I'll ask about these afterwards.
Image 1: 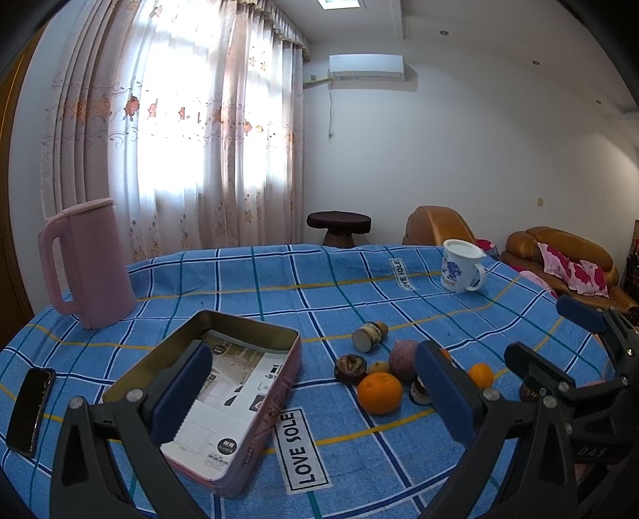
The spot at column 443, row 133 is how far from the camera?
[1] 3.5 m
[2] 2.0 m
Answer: 2
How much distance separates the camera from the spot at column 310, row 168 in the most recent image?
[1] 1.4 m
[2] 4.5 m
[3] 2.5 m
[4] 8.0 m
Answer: 3
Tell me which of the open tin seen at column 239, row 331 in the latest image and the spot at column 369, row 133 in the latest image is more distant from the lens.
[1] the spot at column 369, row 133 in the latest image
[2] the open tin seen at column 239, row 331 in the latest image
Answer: 1
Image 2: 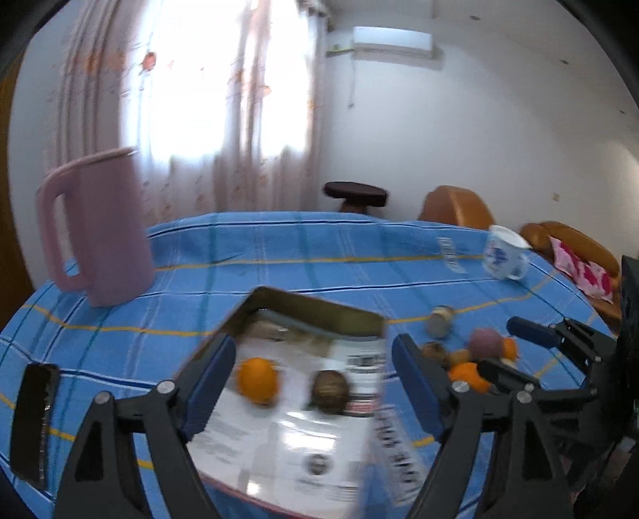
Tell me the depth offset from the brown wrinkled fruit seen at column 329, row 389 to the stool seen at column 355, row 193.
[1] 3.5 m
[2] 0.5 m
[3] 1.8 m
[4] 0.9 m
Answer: 3
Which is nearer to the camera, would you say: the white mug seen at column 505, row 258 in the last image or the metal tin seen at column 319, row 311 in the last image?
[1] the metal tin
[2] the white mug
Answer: 1
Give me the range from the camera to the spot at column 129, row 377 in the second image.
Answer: 0.2 m
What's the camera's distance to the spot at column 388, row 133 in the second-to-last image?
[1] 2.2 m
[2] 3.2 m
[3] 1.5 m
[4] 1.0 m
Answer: 1
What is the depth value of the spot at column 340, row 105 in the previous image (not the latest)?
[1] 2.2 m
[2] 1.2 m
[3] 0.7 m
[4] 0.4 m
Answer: 1
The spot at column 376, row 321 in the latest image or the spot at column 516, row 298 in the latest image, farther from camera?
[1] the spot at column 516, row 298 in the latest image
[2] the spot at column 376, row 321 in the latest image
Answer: 1
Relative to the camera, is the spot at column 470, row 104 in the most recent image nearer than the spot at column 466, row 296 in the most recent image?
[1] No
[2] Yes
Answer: 1
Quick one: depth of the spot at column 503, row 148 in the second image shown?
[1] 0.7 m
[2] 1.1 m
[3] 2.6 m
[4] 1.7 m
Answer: 4
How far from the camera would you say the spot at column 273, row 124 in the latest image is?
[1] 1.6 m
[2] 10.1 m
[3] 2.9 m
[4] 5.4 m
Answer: 1
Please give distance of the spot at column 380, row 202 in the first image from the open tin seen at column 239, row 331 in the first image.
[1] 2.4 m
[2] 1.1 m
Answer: 1
